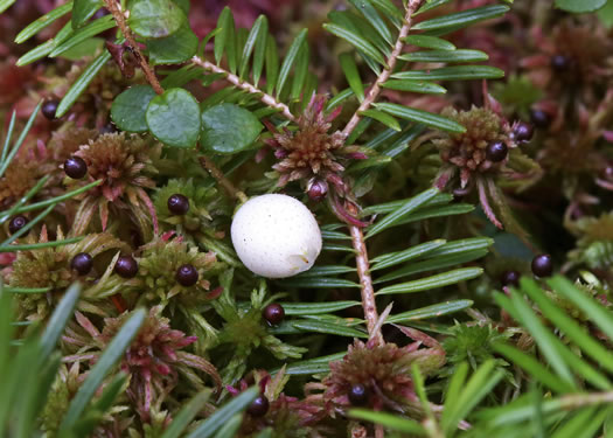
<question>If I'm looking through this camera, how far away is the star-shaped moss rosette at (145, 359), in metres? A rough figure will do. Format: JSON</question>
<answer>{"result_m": 0.08}</answer>
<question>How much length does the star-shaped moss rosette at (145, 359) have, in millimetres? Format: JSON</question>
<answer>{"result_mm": 14}</answer>
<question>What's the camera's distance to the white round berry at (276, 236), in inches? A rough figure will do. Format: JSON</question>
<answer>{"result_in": 3}</answer>
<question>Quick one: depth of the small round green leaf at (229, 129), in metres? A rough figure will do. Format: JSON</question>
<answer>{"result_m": 0.08}</answer>
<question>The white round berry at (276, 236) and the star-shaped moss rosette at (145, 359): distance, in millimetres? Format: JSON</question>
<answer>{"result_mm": 15}</answer>
